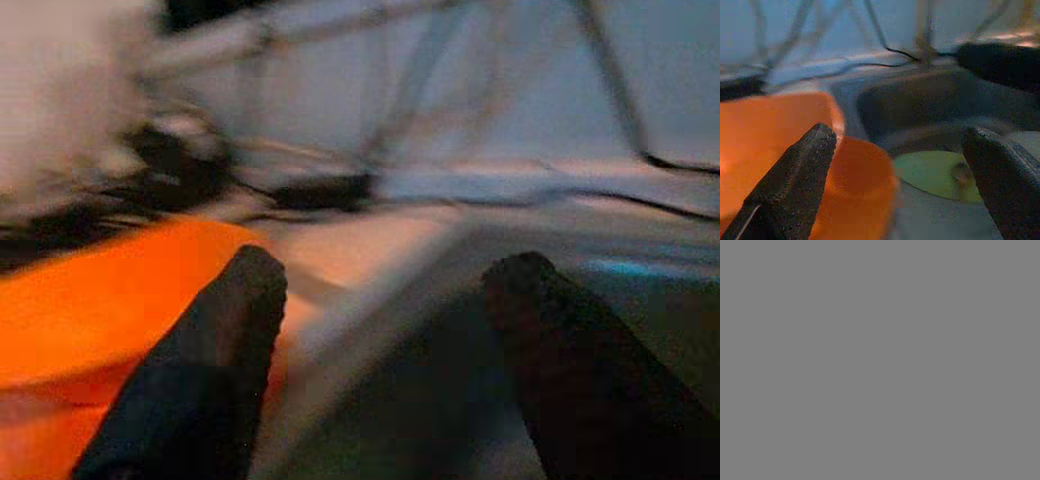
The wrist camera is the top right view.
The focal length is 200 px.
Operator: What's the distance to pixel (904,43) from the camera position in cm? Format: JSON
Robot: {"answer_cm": 53.7}
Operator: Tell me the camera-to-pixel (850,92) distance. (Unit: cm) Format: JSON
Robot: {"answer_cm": 42.8}
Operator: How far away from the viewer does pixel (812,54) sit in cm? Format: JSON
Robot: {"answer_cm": 48.0}
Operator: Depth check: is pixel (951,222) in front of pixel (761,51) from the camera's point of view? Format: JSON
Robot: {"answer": true}
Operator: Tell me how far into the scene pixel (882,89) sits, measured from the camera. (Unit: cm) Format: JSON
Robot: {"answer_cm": 47.0}
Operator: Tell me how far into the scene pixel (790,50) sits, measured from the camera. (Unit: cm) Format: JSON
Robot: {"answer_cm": 45.9}
